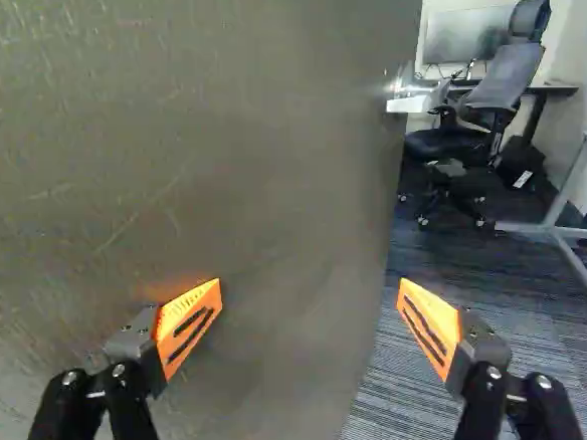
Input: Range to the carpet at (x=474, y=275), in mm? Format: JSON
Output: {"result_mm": 1247}
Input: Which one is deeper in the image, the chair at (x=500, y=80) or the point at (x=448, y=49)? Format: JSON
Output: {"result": "point at (x=448, y=49)"}
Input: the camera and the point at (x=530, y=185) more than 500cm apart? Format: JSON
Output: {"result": false}
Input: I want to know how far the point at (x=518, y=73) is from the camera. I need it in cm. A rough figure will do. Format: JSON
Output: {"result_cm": 127}
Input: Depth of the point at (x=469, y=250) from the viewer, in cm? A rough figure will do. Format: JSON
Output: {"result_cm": 141}
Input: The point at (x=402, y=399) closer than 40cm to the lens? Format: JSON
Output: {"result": false}
